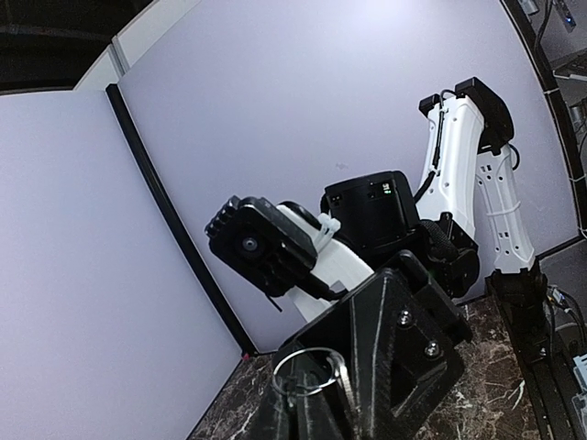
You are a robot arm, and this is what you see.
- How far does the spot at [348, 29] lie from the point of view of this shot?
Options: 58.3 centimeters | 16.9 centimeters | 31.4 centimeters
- 58.3 centimeters
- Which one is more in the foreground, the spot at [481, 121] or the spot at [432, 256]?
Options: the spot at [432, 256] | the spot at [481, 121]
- the spot at [432, 256]
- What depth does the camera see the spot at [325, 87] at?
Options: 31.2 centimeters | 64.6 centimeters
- 64.6 centimeters
